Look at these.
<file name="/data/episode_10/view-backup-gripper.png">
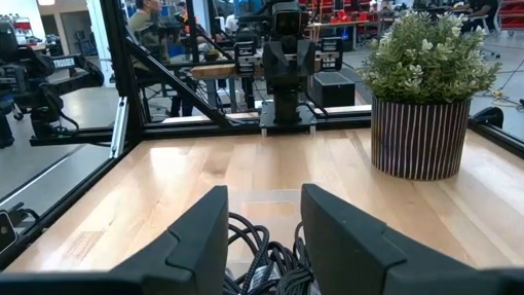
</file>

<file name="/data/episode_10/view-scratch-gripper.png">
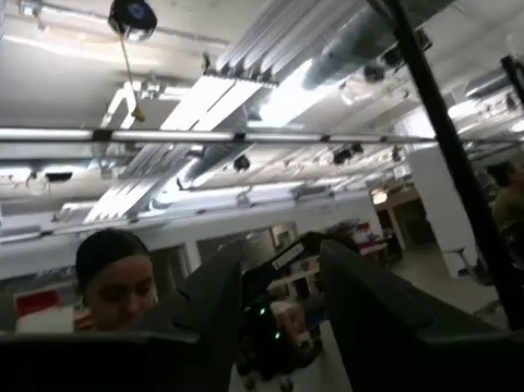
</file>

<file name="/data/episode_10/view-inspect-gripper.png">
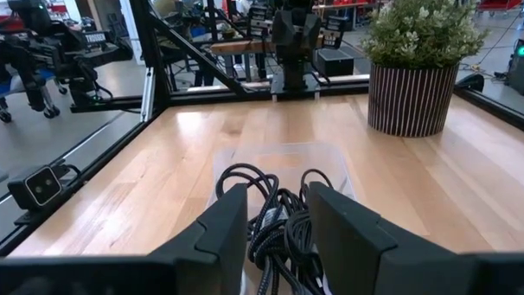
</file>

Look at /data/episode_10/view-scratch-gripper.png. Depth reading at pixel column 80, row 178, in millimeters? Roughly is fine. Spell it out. four thousand three hundred ninety millimetres
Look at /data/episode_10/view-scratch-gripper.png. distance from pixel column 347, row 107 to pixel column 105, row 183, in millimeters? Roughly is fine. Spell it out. three thousand three hundred three millimetres
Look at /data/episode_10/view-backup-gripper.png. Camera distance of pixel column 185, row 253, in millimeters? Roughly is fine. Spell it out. sixty-two millimetres
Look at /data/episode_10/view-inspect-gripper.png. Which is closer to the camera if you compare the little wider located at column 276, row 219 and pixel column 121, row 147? the little wider located at column 276, row 219
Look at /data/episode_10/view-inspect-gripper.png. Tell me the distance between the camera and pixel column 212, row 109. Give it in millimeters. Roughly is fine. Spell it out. six hundred ninety-eight millimetres
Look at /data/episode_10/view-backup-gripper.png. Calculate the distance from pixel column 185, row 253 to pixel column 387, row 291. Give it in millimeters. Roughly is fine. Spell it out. thirty-eight millimetres
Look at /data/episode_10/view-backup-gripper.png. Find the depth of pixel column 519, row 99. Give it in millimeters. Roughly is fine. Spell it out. three thousand eight hundred seventy-eight millimetres
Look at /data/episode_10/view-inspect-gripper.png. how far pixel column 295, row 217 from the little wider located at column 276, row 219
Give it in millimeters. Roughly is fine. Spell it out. twenty-four millimetres
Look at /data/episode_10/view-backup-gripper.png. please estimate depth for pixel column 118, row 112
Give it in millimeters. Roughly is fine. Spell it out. seven hundred eighteen millimetres
